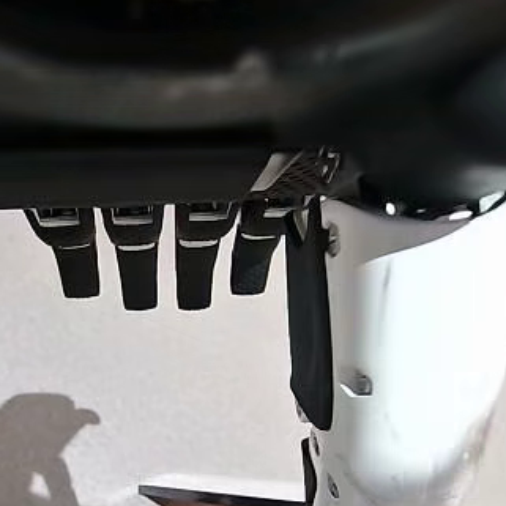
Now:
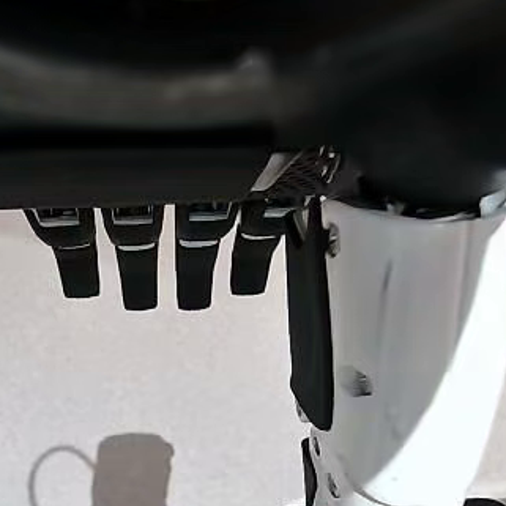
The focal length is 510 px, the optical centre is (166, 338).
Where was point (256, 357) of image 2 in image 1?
[140, 330]
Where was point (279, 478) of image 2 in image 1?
[137, 455]
